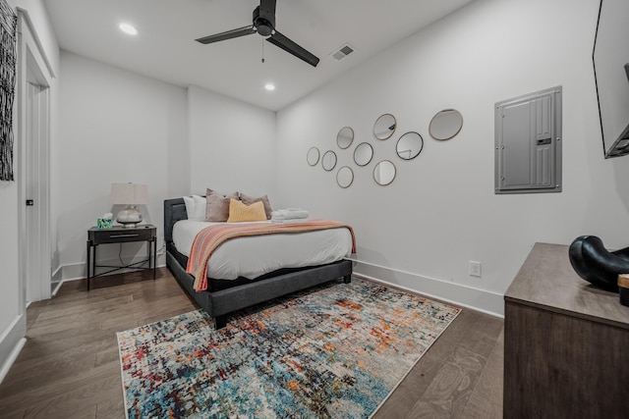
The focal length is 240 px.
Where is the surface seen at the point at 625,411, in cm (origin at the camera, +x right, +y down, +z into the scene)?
(76, 49, 59)

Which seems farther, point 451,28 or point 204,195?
point 204,195

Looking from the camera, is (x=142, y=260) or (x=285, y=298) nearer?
(x=285, y=298)

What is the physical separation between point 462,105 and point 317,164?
6.97 feet

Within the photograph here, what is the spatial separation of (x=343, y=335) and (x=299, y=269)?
32.7 inches

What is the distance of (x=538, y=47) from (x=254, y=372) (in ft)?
10.3

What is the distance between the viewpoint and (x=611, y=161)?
1650 mm

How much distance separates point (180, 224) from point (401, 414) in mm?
3053

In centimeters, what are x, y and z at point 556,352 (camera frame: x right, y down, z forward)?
(67, 40, 68)

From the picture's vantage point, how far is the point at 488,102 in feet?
7.14

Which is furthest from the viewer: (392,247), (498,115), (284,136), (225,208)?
(284,136)

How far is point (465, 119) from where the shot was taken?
2.32m

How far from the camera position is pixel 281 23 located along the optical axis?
254 cm

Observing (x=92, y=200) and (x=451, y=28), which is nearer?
(x=451, y=28)

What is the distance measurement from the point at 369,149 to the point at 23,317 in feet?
11.3

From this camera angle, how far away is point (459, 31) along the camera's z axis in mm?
2355

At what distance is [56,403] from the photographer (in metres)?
1.17

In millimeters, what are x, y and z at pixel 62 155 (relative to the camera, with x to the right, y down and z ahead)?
(-3107, -666, 3000)

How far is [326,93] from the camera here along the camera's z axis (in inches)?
149

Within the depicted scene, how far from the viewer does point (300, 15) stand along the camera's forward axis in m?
2.42

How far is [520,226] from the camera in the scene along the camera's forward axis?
2021 mm

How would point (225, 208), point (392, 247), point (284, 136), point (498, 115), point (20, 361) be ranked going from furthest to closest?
1. point (284, 136)
2. point (225, 208)
3. point (392, 247)
4. point (498, 115)
5. point (20, 361)

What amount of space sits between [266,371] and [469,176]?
91.5 inches
